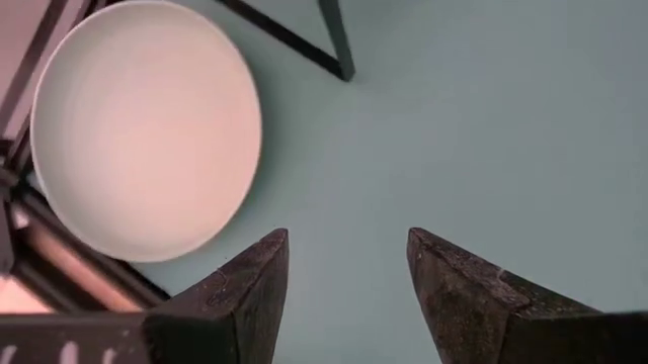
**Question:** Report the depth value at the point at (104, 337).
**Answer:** Approximately 0.035 meters.

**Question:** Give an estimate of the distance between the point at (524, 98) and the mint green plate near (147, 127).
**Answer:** Approximately 0.291 meters.

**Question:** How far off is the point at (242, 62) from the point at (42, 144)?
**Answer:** Approximately 0.186 meters.

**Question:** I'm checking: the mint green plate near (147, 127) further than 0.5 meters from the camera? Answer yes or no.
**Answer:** No.

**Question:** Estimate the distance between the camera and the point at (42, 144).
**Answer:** Approximately 0.271 meters.

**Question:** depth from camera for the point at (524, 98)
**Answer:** Approximately 0.228 meters.

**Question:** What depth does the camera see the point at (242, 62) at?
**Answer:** Approximately 0.243 meters.

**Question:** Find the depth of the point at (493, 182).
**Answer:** Approximately 0.233 meters.

